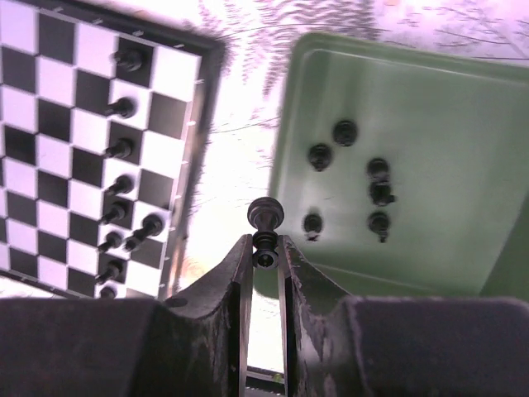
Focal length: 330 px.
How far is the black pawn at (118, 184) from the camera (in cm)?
26.4
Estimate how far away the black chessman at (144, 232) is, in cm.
27.9
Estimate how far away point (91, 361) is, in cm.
3.0
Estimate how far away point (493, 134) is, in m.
0.233
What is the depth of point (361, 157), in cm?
25.4
